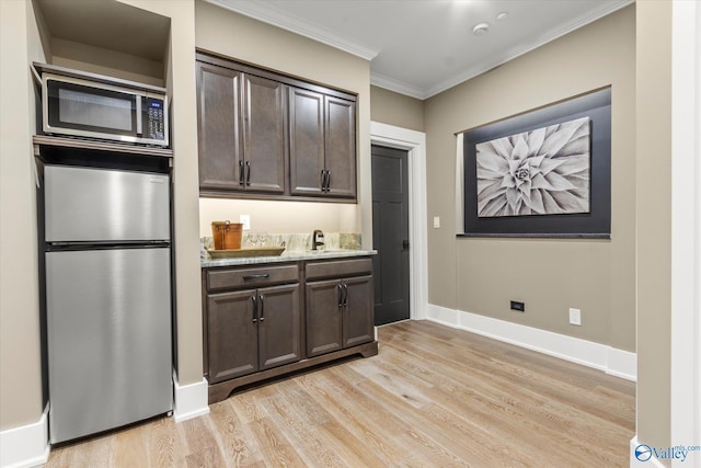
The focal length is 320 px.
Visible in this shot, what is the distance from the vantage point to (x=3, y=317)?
5.17ft

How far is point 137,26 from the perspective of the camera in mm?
2064

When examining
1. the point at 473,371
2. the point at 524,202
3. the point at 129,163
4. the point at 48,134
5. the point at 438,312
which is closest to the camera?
the point at 48,134

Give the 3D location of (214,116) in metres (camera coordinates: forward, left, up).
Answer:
(2.36, 0.99, 0.85)

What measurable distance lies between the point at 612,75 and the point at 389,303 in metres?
2.97

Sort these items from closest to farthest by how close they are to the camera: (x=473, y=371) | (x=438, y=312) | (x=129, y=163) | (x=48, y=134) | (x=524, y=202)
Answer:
(x=48, y=134) < (x=129, y=163) < (x=473, y=371) < (x=524, y=202) < (x=438, y=312)

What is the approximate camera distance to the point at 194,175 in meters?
2.10

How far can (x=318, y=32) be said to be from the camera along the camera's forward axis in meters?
2.78

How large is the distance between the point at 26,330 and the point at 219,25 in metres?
2.24

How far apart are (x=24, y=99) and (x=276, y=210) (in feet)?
5.73

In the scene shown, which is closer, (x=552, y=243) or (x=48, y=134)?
(x=48, y=134)

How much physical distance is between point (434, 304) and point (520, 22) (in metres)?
3.00

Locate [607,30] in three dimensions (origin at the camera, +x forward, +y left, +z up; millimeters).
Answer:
(2547, -2013, 1597)

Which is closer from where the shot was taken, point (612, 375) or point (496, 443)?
point (496, 443)

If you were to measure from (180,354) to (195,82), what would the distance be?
1.76 m

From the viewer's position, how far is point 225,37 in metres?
2.39

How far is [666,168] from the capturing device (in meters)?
1.25

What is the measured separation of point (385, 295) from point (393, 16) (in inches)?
111

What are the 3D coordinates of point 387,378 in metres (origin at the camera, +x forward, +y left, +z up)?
(2.51, -0.28, -1.12)

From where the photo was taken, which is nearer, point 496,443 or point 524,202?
point 496,443

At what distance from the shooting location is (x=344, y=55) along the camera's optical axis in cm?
302

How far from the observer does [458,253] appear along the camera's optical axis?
378 centimetres

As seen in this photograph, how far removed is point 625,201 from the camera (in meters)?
2.47
